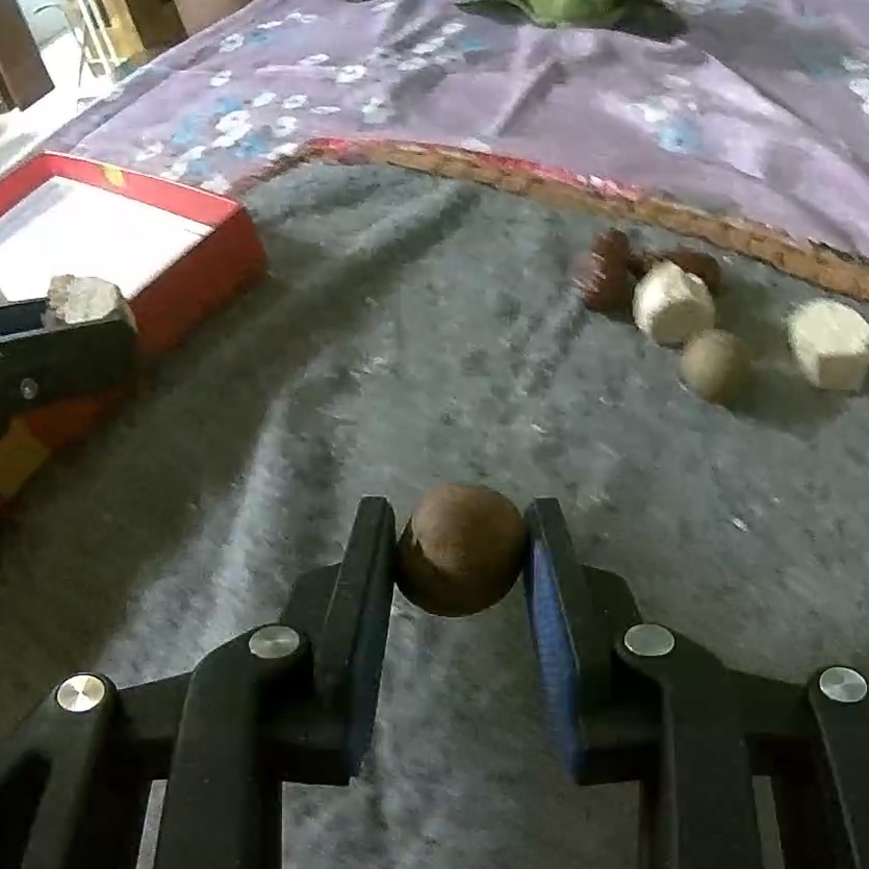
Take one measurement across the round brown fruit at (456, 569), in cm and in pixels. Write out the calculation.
Physical size: about 2.5 cm
Endpoints: (444, 617), (478, 486)
Size in pixels = sqrt((478 - 444)^2 + (617 - 486)^2) = 135 px
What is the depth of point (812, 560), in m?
0.151
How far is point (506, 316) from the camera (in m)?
0.227
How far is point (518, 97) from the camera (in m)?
0.335
